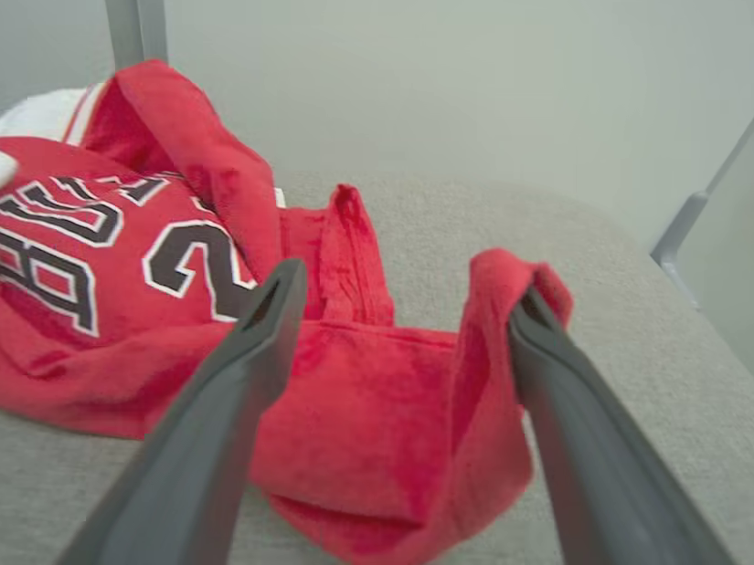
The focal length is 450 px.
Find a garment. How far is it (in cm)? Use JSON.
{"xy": [38, 256], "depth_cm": 19.2}
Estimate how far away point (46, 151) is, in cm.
25.2
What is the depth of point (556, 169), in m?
0.795
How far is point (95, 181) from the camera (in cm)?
24.2
